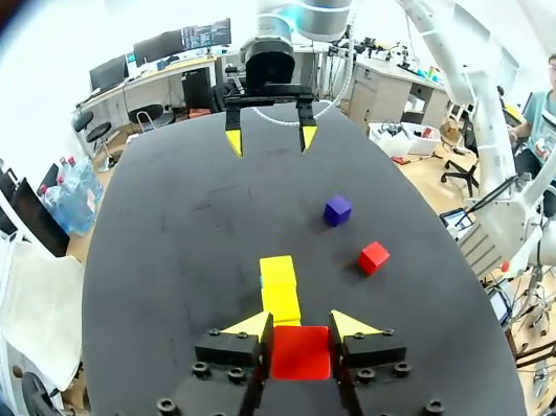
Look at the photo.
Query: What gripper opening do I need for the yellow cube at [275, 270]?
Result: 3.0 cm
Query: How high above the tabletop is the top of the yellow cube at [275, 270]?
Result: 9.0 cm
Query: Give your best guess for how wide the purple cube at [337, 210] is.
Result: 4.2 cm
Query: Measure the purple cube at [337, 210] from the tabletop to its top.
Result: 3.1 cm
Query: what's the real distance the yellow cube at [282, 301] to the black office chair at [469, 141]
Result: 204.0 cm
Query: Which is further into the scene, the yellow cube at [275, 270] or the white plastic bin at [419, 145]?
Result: the white plastic bin
